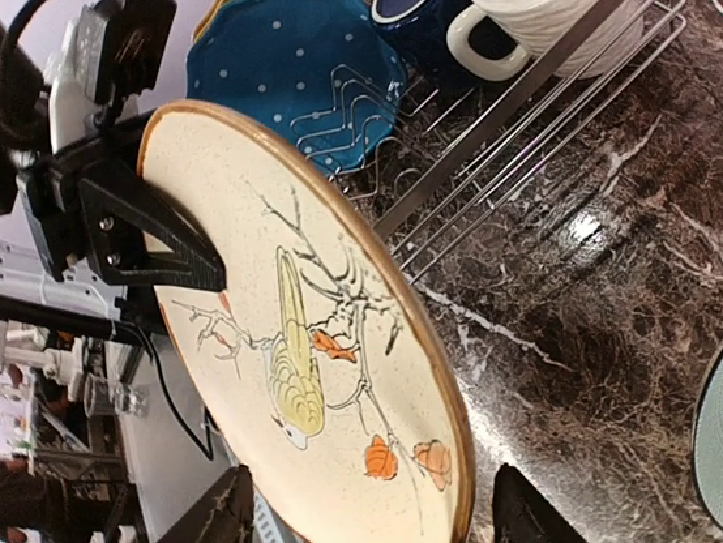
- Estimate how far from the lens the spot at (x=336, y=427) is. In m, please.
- 0.152 metres
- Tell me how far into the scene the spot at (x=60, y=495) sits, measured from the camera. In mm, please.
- 1991 millimetres
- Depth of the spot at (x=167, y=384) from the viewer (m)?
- 0.692 metres
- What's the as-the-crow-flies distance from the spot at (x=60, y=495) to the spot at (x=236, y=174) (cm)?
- 287.2 centimetres
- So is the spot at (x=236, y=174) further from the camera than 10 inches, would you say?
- nope
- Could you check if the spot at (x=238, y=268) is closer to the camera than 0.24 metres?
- yep
